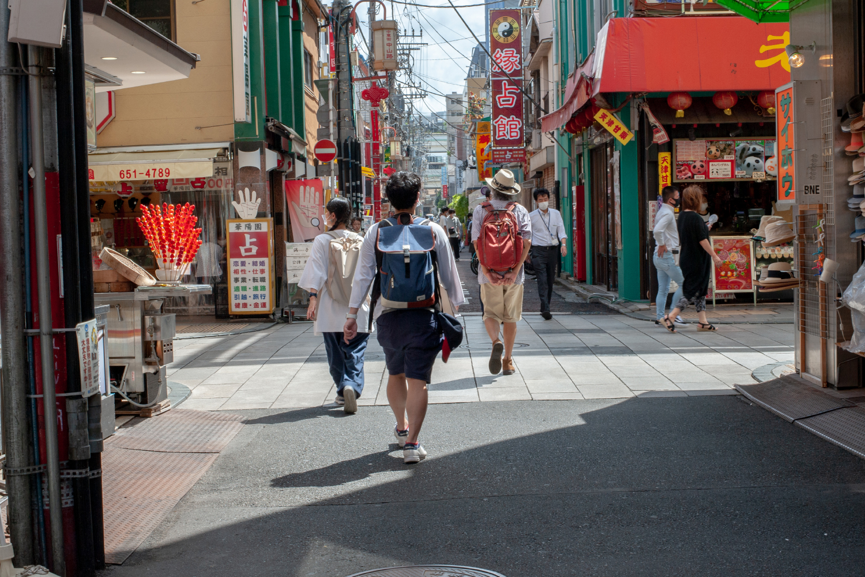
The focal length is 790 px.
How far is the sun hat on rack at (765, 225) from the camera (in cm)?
705.1
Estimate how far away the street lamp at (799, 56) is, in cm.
643.4
